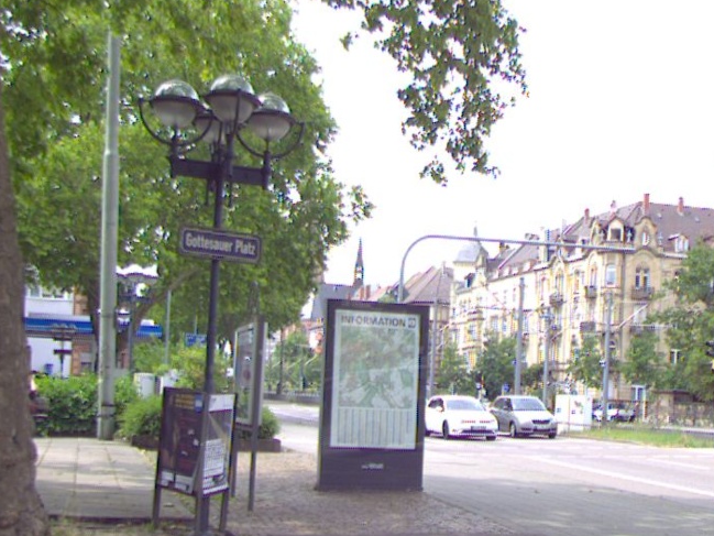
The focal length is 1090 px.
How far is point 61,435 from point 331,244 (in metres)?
34.0

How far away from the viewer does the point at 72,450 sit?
1821 centimetres

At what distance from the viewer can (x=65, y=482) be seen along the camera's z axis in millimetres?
12535

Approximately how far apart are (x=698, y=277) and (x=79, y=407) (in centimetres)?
6373

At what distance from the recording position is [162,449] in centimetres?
987

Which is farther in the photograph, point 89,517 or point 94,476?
point 94,476

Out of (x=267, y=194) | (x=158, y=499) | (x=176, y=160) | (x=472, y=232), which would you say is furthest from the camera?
(x=267, y=194)

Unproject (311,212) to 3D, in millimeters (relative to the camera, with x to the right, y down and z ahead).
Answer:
(-2217, -2553, 55451)

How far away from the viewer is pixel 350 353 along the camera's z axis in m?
14.1

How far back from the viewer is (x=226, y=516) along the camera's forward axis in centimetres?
1079

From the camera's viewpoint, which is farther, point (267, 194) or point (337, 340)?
point (267, 194)

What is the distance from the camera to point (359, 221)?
5669cm

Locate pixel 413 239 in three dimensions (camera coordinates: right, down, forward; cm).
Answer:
(152, -70, 2927)

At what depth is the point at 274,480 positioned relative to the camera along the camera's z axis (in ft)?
48.0

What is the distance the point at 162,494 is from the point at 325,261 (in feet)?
151

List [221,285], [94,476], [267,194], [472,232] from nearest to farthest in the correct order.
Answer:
[94,476] < [472,232] < [221,285] < [267,194]

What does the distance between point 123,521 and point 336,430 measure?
4.42 meters

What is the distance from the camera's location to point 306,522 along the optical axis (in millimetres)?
10623

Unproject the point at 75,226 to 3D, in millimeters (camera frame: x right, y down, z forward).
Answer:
(-10803, -1484, 43111)

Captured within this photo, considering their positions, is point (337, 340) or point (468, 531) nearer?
point (468, 531)

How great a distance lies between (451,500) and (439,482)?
2.78 metres

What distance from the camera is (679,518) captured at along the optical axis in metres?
12.3

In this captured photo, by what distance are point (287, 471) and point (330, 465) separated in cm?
244
